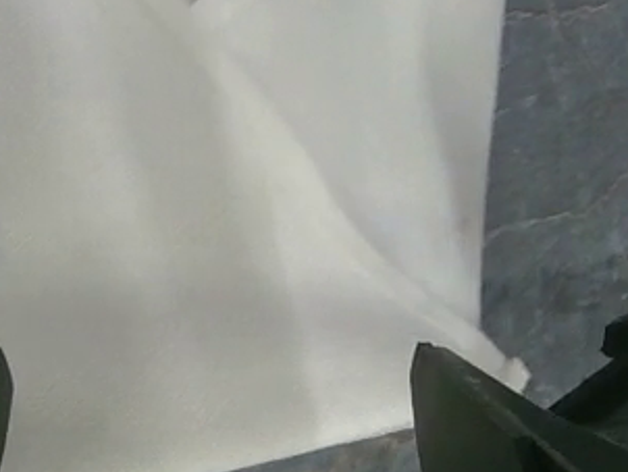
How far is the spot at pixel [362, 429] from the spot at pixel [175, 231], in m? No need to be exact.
Close to 0.09 metres.
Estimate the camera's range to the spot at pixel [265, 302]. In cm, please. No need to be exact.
That's 22 centimetres.
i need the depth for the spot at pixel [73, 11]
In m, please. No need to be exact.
Somewhere near 0.18 metres.
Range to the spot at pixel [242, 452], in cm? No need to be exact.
That's 22 centimetres.
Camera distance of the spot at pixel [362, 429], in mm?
Close to 249 millimetres.
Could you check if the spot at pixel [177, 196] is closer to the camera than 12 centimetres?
No
